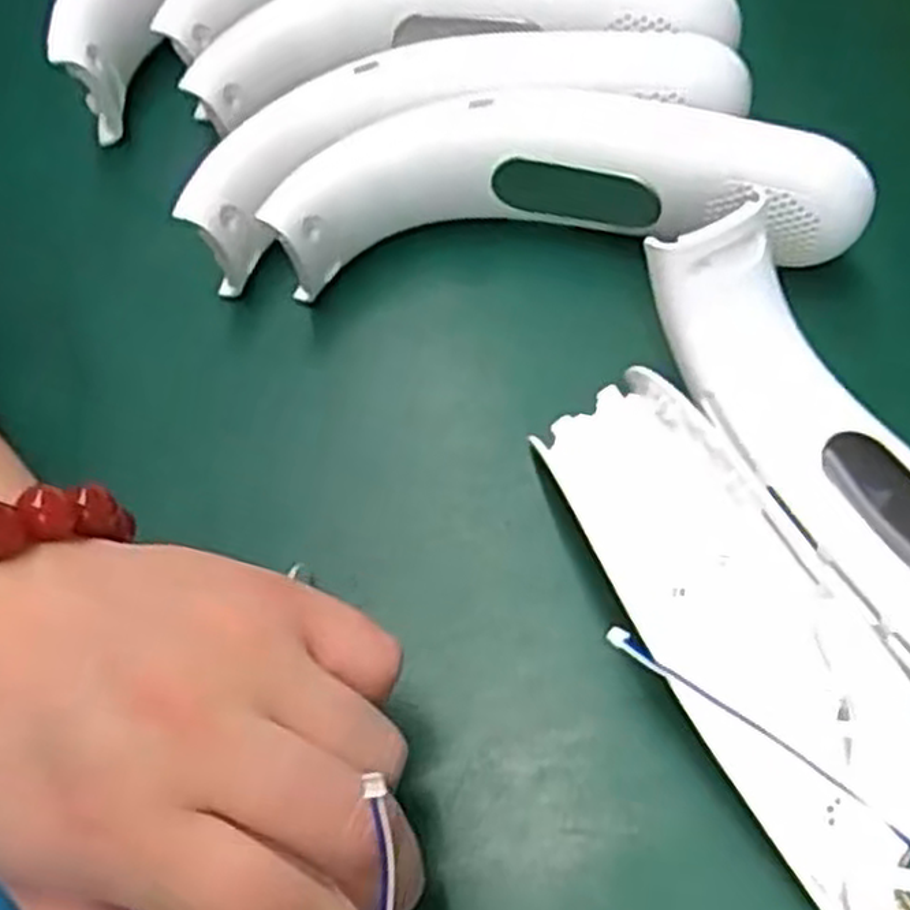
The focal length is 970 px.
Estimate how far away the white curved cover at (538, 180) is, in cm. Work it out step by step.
Edges: (260, 215), (871, 172)
Real size ~ 21.1 cm
Size in pixels = sqrt((871 - 260)**2 + (215 - 172)**2) = 613 px
Depth = focal length * real size / size in pixels = 970 * 21.1 / 613 = 33.4 cm
